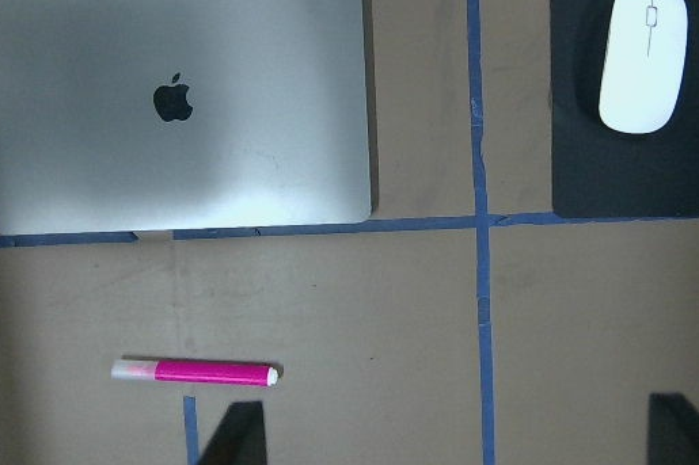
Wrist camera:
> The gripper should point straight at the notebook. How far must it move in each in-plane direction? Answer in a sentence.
Move 201 millimetres left and 99 millimetres up to align with the notebook.
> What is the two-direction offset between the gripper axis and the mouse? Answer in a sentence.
Jog 164 millimetres right and 129 millimetres up.
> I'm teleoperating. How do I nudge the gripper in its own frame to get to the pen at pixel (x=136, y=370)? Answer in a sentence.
Using the gripper's own axes, the move from the fingertips to the pen at pixel (x=136, y=370) is 234 millimetres left, 127 millimetres down and 343 millimetres forward.
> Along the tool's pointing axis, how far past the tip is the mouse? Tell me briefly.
316 millimetres.
